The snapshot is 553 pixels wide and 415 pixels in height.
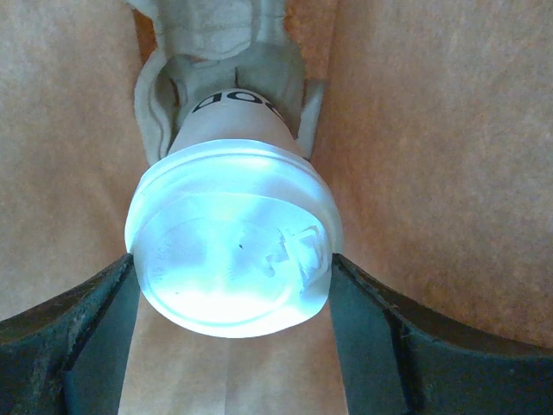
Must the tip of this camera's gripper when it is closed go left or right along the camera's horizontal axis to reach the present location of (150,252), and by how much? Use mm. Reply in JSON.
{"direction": "left", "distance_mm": 27}

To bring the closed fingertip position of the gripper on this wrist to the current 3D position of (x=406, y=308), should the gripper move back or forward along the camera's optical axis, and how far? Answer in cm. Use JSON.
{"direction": "back", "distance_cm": 5.4}

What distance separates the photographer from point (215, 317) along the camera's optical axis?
0.449 feet

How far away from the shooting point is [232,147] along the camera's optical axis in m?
0.124

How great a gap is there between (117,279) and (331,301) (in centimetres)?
7.8

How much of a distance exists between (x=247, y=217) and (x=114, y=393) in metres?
0.067

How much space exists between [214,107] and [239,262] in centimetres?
8.5

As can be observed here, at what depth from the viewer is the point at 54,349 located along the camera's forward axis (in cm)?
7.1

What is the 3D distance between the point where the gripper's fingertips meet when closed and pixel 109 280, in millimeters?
53

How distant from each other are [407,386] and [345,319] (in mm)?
46

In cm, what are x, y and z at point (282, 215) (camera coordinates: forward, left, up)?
(12.3, -0.2, -0.3)

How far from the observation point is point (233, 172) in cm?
12.1

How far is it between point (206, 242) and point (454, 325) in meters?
0.075

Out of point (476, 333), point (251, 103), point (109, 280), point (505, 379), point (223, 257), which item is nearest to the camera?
point (505, 379)

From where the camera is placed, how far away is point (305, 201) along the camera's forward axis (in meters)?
0.125

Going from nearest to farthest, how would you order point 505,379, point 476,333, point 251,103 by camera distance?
point 505,379 → point 476,333 → point 251,103

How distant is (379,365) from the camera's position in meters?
0.095

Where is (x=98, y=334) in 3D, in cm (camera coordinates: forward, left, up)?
(9.3, 4.7, -3.3)

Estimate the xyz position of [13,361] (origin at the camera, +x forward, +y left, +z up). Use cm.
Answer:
(5.8, 4.4, -2.6)

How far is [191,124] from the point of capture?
167 millimetres

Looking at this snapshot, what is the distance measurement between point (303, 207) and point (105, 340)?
0.071 m

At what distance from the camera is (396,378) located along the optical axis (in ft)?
0.282

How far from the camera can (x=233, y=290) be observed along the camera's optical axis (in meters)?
0.133

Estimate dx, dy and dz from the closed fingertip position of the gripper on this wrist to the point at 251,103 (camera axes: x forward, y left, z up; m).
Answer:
(0.039, -0.003, 0.074)

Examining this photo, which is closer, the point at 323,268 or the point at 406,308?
the point at 406,308

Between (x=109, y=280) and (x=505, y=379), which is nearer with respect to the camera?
(x=505, y=379)
